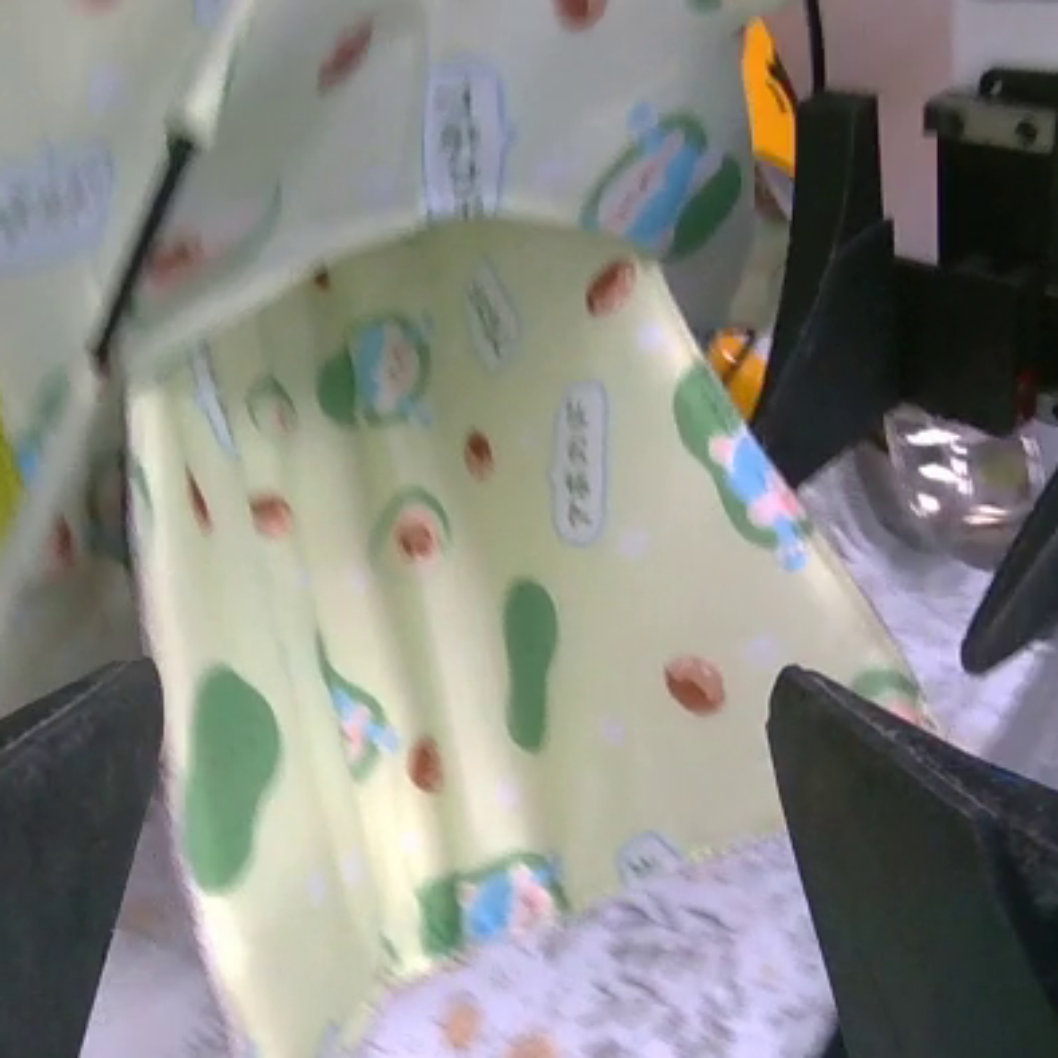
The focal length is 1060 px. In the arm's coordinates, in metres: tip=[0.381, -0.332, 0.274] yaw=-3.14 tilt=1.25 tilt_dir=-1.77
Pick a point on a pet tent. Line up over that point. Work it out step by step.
Pet tent: pixel (447, 143)
Spot straight below the gripper: (212, 770)
Gap right in the image ≈ 0.027 m
Gap up in the image ≈ 0.147 m
Image right, in the arm's axes = (cos(yaw), sin(yaw)) = (cos(-3.14), sin(-3.14)) = (-1.000, -0.002)
Image up, in the arm's axes = (-sin(yaw), cos(yaw)) = (0.002, -1.000)
Move = gap right × image right + gap up × image up = 0.027 × (-1.000, -0.002) + 0.147 × (0.002, -1.000) = (-0.027, -0.147) m
Target = tip + move = (0.381, -0.332) + (-0.027, -0.147) = (0.354, -0.479) m
Length of the move = √((-0.027)² + (-0.147)²) = 0.149 m
Lined up before moving (within 0.02 m)? 0.149 ≥ 0.02, so no
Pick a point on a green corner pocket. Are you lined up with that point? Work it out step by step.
Green corner pocket: pixel (237, 734)
Spot straight below the gripper: (212, 770)
Gap right in the image ≈ 0.009 m
Gap up in the image ≈ 0.010 m
Image right, in the arm's axes = (cos(yaw), sin(yaw)) = (cos(-3.14), sin(-3.14)) = (-1.000, -0.002)
Image up, in the arm's axes = (-sin(yaw), cos(yaw)) = (0.002, -1.000)
Move = gap right × image right + gap up × image up = 0.009 × (-1.000, -0.002) + 0.010 × (0.002, -1.000) = (-0.009, -0.010) m
Target = tip + move = (0.381, -0.332) + (-0.009, -0.010) = (0.372, -0.342) m
Length of the move = √((-0.009)² + (-0.010)²) = 0.013 m
Lined up (within 0.02 m)? 0.013 < 0.02, so yes
